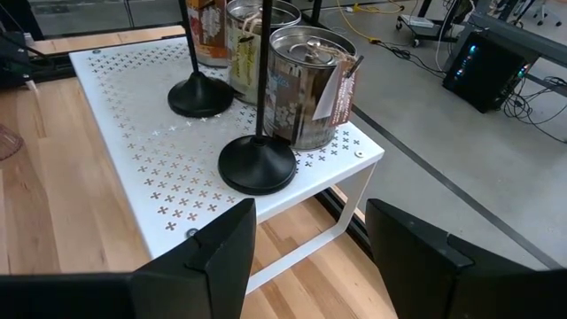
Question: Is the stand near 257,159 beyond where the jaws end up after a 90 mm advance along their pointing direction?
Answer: yes

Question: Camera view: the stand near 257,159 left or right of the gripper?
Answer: left

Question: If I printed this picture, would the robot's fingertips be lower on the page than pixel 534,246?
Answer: no

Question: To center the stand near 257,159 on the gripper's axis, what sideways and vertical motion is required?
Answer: 37 mm to the left and 26 mm down

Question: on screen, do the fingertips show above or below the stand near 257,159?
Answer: below

